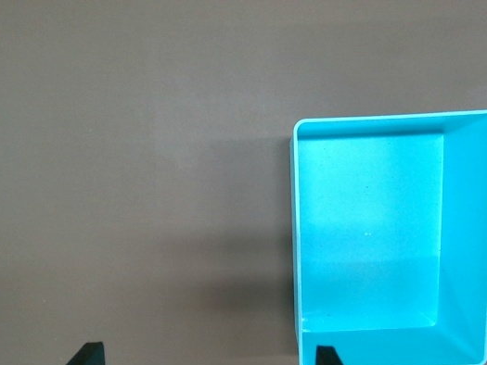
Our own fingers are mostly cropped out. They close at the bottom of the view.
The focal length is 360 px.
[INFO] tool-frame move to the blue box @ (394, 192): right by 244 millimeters, up by 64 millimeters, forward by 364 millimeters
